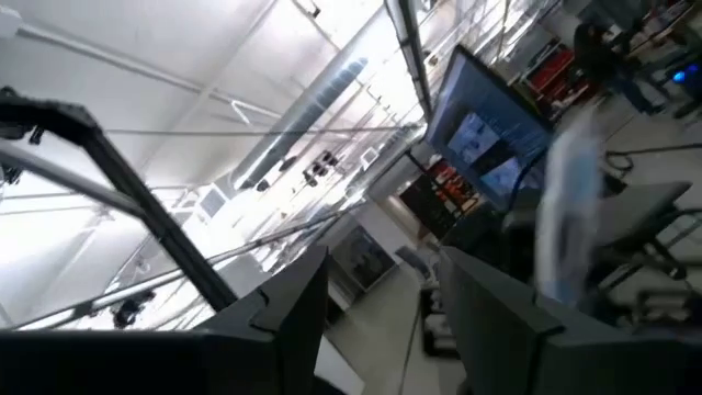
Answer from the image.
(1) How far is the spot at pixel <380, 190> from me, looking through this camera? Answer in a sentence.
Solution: The spot at pixel <380, 190> sits 5.05 metres from the camera.
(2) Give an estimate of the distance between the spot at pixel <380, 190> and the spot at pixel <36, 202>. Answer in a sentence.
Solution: The distance from the spot at pixel <380, 190> to the spot at pixel <36, 202> is 3.67 metres.
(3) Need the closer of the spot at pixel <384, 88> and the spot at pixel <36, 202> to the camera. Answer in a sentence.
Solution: Looking at the spot at pixel <384, 88> and the spot at pixel <36, 202>, what sits nearer the lens is the spot at pixel <36, 202>.
